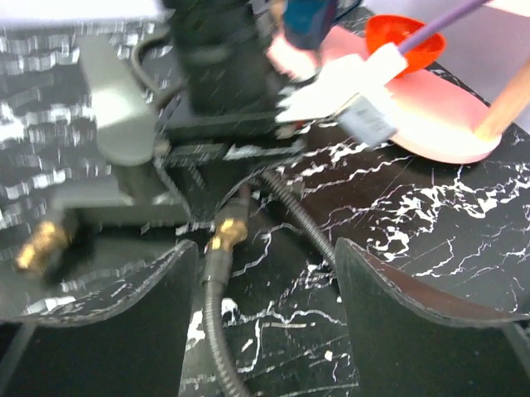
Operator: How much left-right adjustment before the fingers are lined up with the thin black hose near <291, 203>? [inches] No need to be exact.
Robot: Right 1 in
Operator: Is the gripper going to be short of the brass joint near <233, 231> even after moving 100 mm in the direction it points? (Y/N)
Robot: N
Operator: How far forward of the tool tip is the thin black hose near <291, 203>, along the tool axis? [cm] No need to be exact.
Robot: 13 cm
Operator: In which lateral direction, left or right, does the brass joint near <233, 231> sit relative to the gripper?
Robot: Left
